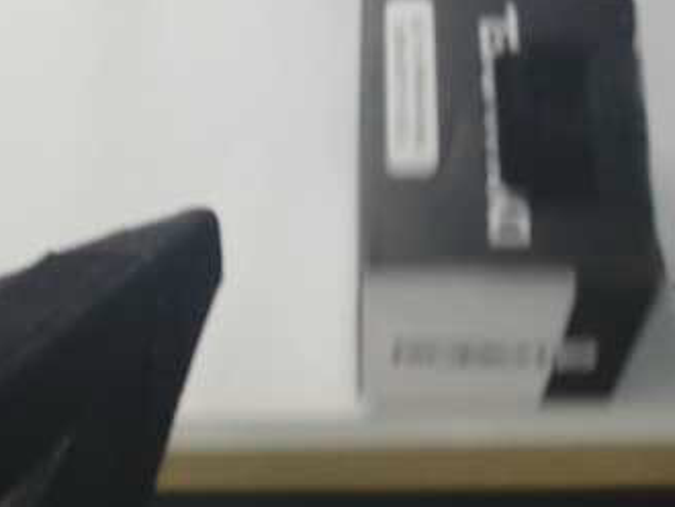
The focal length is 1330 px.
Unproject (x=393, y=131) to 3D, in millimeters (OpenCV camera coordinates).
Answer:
(9, -20, 219)

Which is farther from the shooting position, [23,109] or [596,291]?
[23,109]

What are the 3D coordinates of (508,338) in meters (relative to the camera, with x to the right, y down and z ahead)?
(0.029, 0.015, 0.229)

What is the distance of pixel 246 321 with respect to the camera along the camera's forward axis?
0.886ft

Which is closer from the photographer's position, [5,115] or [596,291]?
[596,291]

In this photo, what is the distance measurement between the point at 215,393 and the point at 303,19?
90mm

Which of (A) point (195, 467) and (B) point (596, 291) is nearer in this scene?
(B) point (596, 291)

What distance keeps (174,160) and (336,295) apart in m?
0.05

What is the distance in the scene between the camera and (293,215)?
280mm

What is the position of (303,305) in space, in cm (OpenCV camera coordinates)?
(-0.7, 1.0, 27.1)

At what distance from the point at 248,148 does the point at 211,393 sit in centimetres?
5.5

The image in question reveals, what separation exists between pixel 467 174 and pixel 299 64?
0.09 m

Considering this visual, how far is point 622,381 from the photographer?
0.859 feet

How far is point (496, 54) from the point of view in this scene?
8.91 inches

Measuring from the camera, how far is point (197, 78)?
0.967ft

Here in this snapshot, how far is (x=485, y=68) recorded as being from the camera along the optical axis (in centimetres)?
22.5

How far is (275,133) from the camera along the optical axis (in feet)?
0.95

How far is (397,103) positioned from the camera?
8.71 inches

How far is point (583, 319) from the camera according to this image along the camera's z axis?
22.2cm
